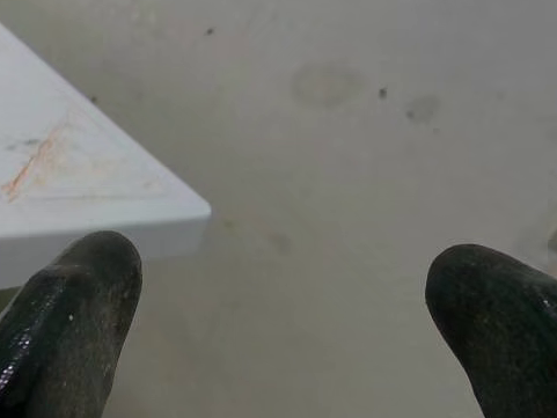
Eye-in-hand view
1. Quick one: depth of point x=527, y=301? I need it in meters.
0.075 m.
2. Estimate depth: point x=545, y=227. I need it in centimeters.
37.6 cm.
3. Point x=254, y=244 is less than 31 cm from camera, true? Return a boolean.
False
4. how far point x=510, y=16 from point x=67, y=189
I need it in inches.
15.2 in.
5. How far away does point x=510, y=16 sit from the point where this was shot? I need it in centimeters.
38.8 cm.
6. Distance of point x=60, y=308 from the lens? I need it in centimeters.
6.7 cm.
